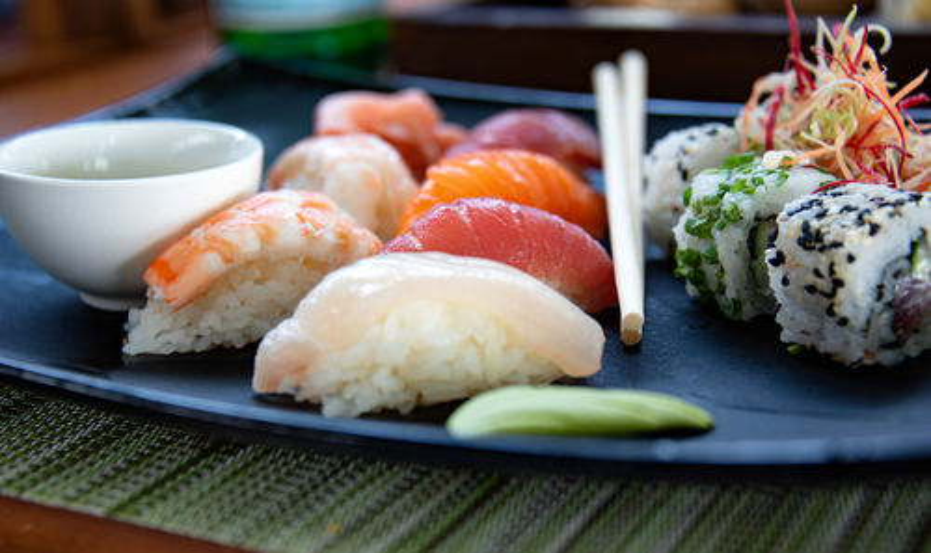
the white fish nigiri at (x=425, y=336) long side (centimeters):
6.8
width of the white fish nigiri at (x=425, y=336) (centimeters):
3.0
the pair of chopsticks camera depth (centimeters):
39.7
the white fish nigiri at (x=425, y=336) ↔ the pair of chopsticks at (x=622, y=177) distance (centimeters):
11.8
